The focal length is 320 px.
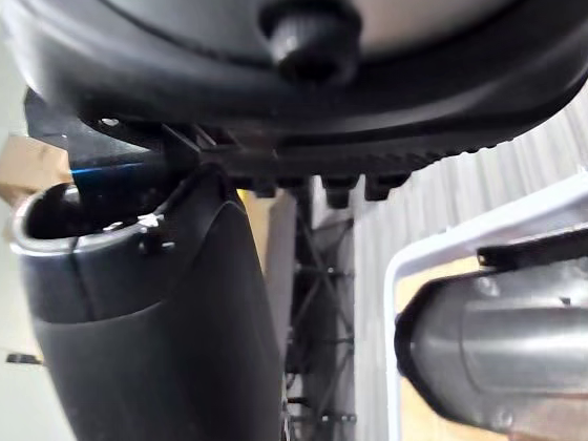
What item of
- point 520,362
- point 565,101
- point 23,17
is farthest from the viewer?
point 520,362

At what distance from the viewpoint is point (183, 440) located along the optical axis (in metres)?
0.063

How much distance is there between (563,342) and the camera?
0.222 meters

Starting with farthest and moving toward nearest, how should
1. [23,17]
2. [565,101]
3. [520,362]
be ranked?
[520,362] > [565,101] > [23,17]

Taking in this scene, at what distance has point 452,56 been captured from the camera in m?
0.058

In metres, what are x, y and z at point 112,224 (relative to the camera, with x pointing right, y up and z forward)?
(-0.035, -0.001, 0.060)

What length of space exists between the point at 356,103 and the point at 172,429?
0.073m

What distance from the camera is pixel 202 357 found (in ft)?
0.200

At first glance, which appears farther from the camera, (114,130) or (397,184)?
(397,184)

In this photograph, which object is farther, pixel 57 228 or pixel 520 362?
pixel 520 362

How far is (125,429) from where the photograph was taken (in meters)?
0.061

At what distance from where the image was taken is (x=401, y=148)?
7.4 centimetres

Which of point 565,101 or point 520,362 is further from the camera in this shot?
point 520,362

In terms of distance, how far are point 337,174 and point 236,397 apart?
0.187 feet

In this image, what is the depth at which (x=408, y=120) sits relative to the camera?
6.6cm

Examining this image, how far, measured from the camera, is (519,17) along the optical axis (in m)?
0.054

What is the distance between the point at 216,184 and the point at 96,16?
0.112ft

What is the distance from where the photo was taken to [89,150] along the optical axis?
0.061m

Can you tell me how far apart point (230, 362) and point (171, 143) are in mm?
47

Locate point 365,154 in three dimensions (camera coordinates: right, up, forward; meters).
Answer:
(0.017, 0.015, 0.075)

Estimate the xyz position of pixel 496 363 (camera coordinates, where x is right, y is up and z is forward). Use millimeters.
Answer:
(161, -114, 256)

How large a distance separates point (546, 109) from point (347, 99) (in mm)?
45

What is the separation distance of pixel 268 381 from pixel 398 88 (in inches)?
2.88
